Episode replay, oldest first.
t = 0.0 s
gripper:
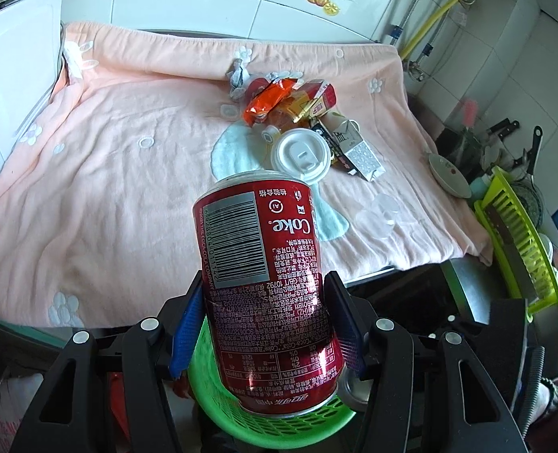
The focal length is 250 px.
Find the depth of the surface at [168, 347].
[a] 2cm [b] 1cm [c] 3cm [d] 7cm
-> d
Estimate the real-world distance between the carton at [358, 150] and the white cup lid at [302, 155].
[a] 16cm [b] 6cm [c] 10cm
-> c
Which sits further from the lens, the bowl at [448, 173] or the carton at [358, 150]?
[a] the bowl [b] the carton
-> a
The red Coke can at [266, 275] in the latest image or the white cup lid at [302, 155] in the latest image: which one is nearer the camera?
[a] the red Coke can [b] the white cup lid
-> a
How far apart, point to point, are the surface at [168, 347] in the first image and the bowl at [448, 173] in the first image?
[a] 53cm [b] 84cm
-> b
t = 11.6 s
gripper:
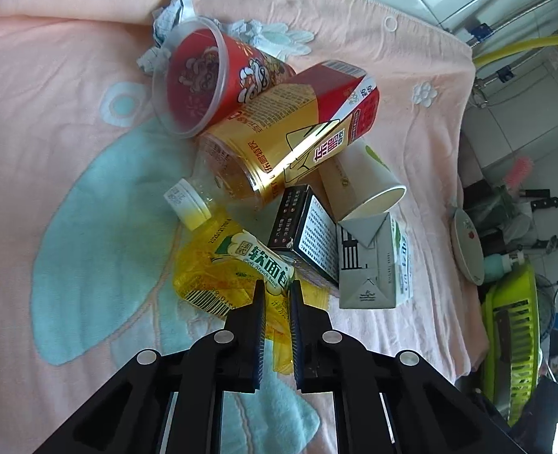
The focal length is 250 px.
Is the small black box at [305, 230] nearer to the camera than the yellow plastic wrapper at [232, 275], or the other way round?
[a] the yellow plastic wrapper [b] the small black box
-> a
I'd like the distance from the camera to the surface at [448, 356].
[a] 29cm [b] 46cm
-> a
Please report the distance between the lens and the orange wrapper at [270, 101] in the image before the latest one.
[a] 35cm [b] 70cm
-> a
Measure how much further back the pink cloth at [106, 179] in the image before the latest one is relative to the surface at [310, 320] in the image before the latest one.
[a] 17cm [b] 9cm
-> a
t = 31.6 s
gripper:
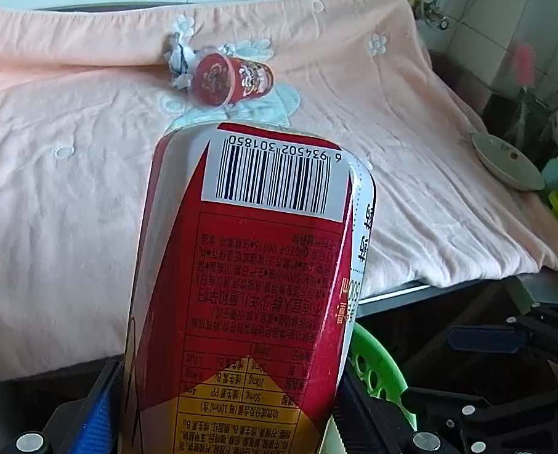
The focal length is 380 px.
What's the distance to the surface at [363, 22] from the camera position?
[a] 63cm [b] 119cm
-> a
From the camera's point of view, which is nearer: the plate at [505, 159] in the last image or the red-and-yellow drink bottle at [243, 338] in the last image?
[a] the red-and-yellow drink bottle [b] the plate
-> a
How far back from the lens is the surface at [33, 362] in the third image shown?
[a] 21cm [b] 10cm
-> a
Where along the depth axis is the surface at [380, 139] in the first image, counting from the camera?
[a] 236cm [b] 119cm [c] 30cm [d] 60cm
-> d
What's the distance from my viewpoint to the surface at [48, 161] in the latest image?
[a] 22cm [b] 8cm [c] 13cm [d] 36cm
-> d
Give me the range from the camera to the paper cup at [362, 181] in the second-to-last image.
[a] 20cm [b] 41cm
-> a
